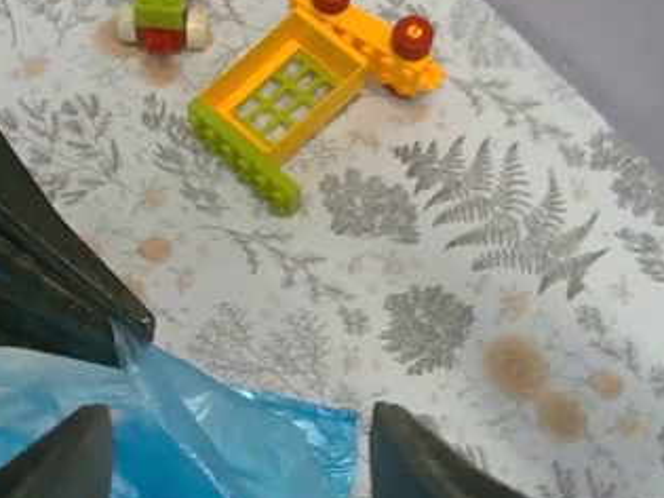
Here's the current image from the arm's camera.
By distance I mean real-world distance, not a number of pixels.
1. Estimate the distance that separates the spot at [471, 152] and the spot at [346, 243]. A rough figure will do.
115 mm
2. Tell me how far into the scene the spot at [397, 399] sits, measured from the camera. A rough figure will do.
505 mm
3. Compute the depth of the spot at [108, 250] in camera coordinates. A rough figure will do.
527 mm
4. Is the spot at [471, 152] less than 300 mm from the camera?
no
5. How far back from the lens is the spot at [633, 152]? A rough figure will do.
608 mm
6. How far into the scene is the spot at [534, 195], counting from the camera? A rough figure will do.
583 mm
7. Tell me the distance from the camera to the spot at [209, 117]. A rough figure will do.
545 mm
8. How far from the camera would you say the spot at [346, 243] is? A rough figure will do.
549 mm
